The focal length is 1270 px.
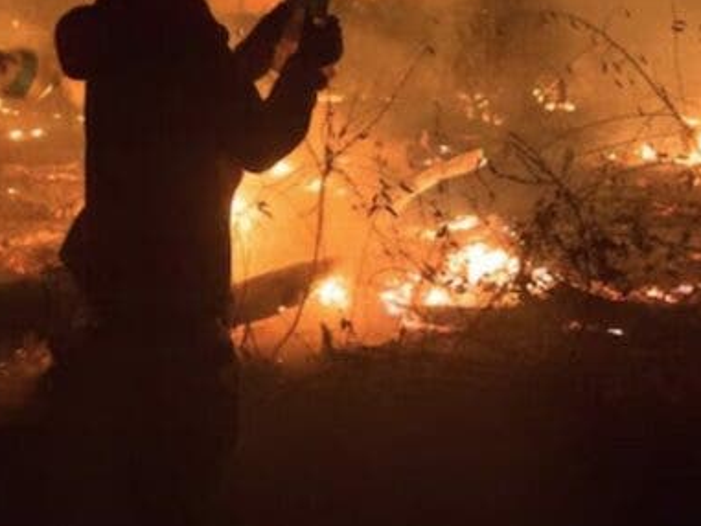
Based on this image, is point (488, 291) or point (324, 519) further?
point (488, 291)

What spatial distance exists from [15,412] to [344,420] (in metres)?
1.17

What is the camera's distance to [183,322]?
132 inches

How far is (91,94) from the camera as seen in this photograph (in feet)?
11.1

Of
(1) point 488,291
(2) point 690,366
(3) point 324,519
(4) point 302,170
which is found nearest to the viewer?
(3) point 324,519

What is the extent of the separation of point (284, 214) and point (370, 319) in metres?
1.68

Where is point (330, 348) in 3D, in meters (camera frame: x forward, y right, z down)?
(5.01, -0.09, 0.33)

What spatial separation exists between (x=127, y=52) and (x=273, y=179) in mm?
4747

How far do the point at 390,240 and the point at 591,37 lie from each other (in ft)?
22.9

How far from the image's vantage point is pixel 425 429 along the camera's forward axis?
14.9 ft

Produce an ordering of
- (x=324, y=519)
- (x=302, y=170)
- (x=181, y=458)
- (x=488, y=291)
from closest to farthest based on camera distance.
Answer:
1. (x=181, y=458)
2. (x=324, y=519)
3. (x=488, y=291)
4. (x=302, y=170)

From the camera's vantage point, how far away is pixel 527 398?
4689 millimetres

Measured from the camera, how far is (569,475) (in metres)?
4.25

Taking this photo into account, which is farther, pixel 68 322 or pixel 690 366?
pixel 690 366

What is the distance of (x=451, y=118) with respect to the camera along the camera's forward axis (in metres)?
11.4

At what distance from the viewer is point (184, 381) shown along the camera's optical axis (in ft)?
11.0

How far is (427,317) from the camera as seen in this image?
6.04 meters

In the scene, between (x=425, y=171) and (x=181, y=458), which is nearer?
(x=181, y=458)

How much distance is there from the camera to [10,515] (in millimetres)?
3859

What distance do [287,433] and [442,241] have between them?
114 inches

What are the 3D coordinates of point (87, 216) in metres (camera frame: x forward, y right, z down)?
(3.43, -0.72, -0.13)

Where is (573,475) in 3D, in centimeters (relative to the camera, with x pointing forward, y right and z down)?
(425, 69, 68)

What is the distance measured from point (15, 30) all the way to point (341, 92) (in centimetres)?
497
